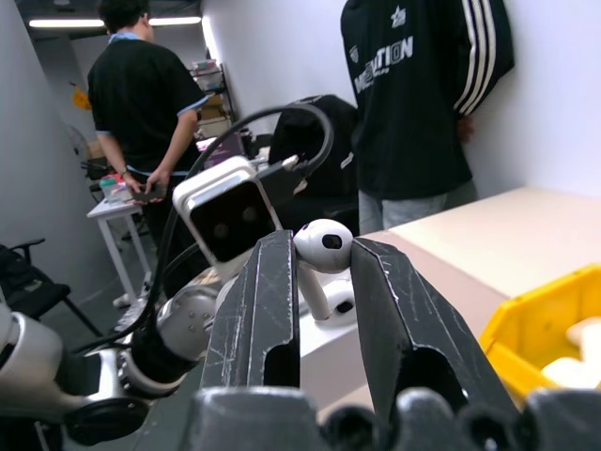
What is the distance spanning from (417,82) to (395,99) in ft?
0.216

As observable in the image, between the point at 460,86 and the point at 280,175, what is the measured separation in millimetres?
877

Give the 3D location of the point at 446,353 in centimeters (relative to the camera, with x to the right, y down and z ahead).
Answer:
(2.5, 2.2, 6.0)

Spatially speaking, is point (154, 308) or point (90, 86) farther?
point (90, 86)

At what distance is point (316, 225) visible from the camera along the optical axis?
0.106 metres

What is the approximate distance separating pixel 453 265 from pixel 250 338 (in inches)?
24.54

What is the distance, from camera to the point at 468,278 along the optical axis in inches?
22.43

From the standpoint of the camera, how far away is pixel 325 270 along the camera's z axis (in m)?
0.102

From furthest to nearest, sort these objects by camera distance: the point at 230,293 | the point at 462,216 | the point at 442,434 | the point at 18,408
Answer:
the point at 462,216 > the point at 18,408 > the point at 230,293 > the point at 442,434

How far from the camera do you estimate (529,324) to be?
363 mm

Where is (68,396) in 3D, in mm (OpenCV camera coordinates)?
(-184, 142, 296)

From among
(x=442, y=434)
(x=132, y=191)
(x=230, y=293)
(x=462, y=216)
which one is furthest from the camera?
(x=132, y=191)

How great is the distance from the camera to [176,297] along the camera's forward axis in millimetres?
286

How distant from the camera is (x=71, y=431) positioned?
0.997 feet

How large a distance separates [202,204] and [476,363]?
0.498ft

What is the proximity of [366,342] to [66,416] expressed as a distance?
32.3cm

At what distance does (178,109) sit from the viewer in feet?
4.361

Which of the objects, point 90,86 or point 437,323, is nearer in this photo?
point 437,323

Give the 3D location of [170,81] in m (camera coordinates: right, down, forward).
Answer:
(-0.443, -0.505, 1.311)

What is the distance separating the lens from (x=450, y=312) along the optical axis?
67mm

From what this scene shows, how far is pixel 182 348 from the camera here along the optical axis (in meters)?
0.286

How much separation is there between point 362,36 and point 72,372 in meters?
1.022

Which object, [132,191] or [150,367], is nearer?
[150,367]
